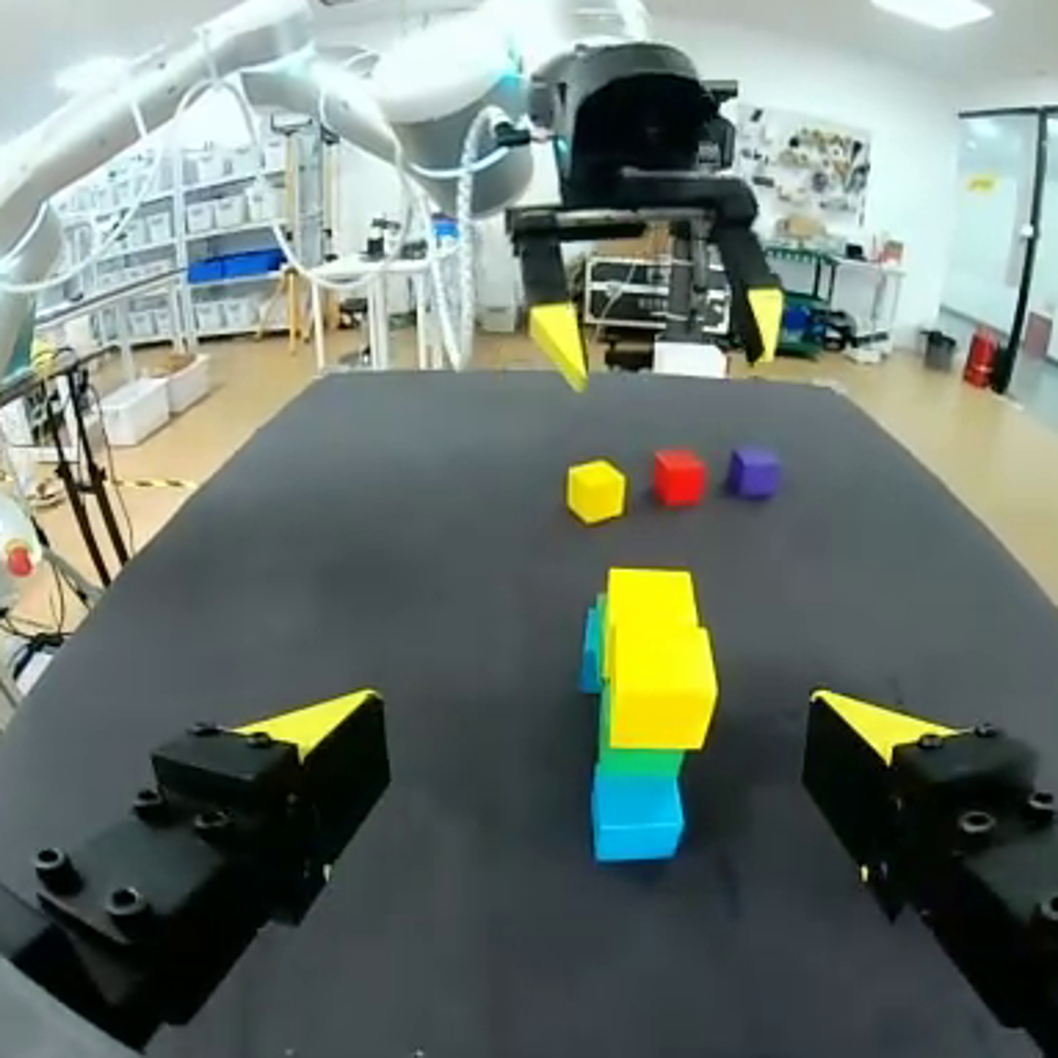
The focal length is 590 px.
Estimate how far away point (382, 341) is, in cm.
277.2
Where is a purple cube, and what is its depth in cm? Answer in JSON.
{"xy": [755, 468], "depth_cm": 45.2}
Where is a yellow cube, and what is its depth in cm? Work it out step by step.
Pixel: (664, 667)
Edges: (611, 686), (716, 686)
Apparent span = 716 − 611 = 105 px
Actual span ≈ 3.1 cm
Depth = focal length × actual span ÷ apparent span = 590 × 3.1 ÷ 105 = 17.4 cm
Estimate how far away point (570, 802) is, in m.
0.216
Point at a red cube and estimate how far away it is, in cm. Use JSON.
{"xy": [683, 476], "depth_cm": 43.4}
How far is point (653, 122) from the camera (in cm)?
24.2
